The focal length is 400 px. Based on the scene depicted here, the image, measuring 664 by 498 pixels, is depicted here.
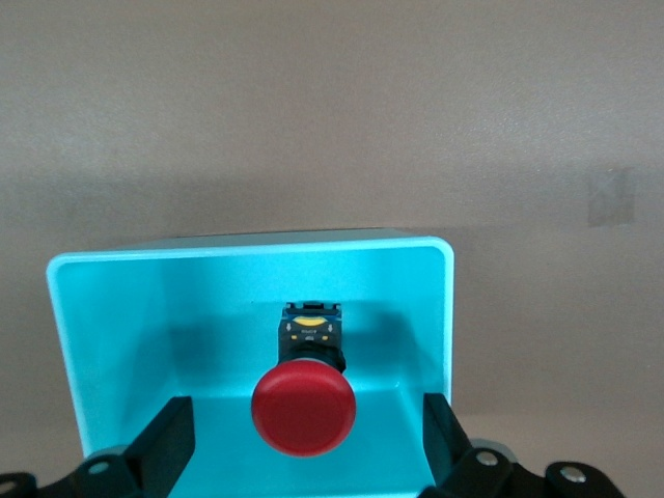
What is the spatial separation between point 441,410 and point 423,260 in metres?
0.059

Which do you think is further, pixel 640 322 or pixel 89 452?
pixel 640 322

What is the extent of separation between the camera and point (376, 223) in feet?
0.677

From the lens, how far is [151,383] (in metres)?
0.197

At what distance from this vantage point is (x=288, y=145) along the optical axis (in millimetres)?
197

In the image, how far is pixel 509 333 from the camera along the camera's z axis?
22.1 cm

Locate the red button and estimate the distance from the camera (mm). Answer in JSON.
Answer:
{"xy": [303, 406], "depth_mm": 140}

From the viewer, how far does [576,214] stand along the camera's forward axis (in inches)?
8.15

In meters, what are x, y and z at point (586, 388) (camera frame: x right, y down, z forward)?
(0.144, 0.077, 0.229)

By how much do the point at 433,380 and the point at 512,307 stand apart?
8.0 centimetres

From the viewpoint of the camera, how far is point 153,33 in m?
0.186

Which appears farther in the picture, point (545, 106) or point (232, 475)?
point (545, 106)

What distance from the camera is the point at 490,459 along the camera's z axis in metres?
0.104

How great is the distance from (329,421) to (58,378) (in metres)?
0.173

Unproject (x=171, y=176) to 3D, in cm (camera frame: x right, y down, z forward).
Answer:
(-8.1, -3.8, 20.0)

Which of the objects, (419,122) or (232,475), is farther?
(419,122)

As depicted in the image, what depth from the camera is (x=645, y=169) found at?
0.664ft

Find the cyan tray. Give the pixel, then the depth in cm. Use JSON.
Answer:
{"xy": [249, 270], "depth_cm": 20.9}

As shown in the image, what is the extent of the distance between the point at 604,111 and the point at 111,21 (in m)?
0.240
